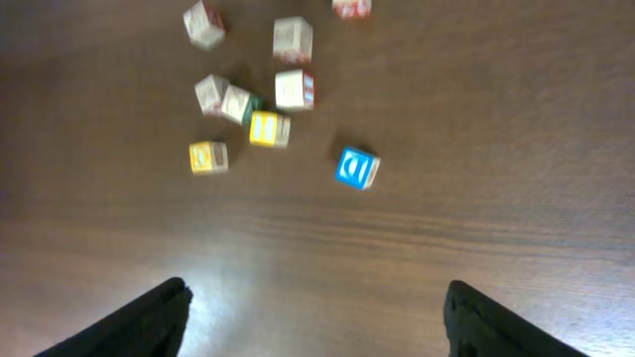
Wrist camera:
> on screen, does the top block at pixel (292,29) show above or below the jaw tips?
Above.
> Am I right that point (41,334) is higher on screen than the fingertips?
No.
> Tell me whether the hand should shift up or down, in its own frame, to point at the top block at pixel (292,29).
Up.
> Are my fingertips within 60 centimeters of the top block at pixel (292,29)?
Yes.
